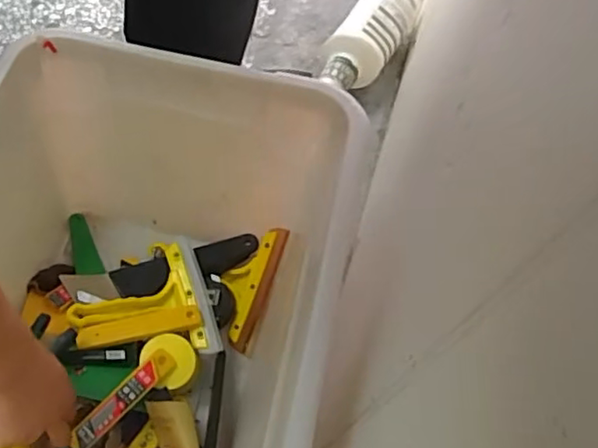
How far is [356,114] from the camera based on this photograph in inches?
22.10

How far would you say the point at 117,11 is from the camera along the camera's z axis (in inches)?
38.49

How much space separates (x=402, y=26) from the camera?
95.5cm

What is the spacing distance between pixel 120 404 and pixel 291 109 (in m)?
0.326

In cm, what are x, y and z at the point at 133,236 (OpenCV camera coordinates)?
(-20.6, 1.6, 73.8)

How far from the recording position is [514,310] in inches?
11.49

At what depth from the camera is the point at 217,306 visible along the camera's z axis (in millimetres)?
673

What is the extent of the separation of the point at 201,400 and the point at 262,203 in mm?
224

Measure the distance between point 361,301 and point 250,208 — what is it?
19.5cm

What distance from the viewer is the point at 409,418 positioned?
0.363 metres

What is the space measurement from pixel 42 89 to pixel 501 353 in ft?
1.565

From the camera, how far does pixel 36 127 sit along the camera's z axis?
23.70 inches

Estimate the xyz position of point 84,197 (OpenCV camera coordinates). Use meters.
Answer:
(-0.250, -0.031, 0.686)

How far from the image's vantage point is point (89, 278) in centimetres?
67.6

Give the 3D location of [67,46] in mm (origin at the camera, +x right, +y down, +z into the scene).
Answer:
(-219, -167, 560)

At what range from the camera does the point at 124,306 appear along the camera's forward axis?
647mm
